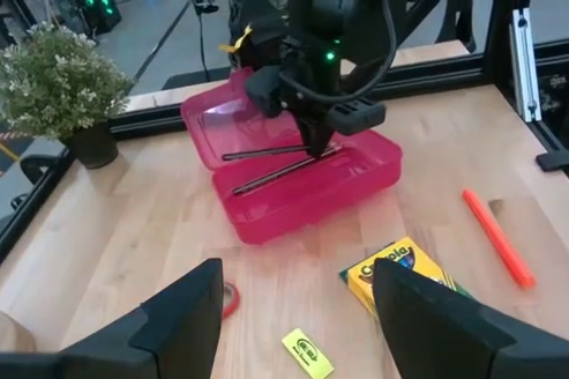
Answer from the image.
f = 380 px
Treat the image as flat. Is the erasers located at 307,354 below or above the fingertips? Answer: below
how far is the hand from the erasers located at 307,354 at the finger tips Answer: 9.5 inches
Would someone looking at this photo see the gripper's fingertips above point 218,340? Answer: yes
